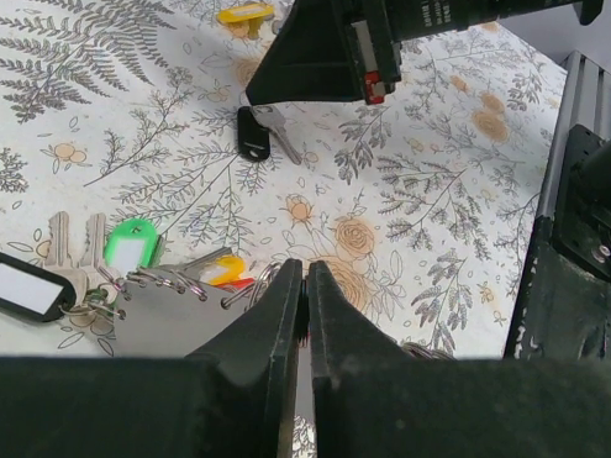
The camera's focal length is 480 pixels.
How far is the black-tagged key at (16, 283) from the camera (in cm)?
20.8
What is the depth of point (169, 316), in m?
0.174
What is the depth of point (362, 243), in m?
0.296
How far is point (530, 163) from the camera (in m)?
0.431
